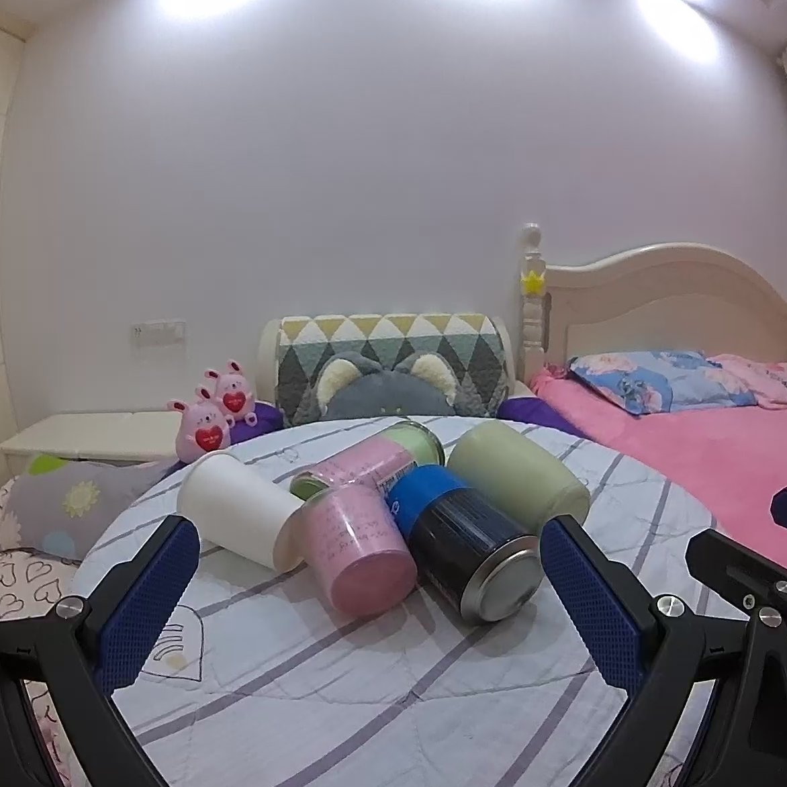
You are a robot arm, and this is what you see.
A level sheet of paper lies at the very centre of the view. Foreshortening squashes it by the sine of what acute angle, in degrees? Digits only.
16
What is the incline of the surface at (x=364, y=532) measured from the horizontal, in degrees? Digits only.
13
